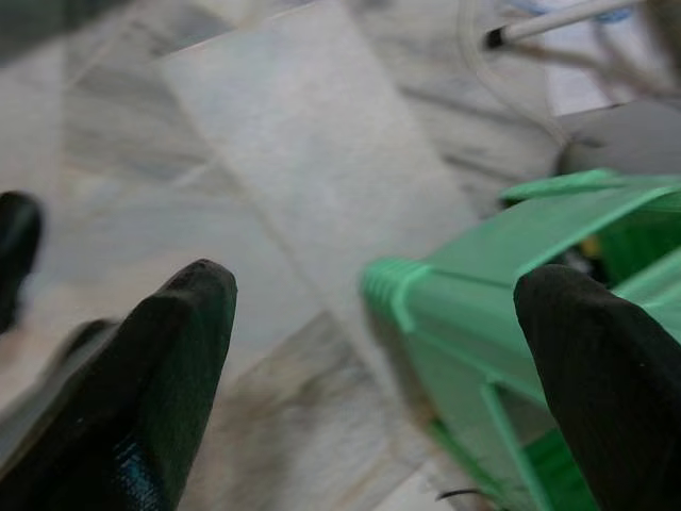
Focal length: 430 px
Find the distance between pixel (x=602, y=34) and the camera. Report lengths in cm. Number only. 77.5
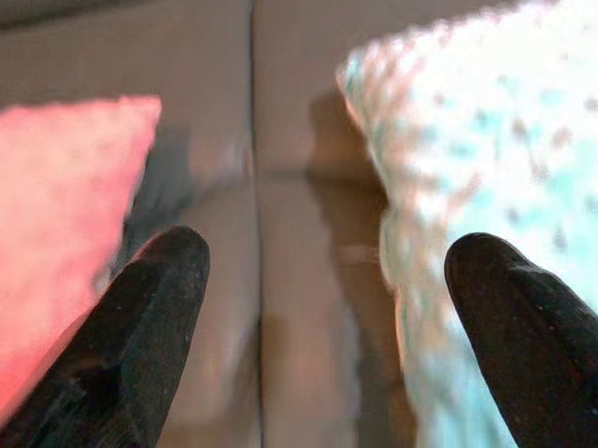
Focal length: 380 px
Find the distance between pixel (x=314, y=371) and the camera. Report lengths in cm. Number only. 22.6
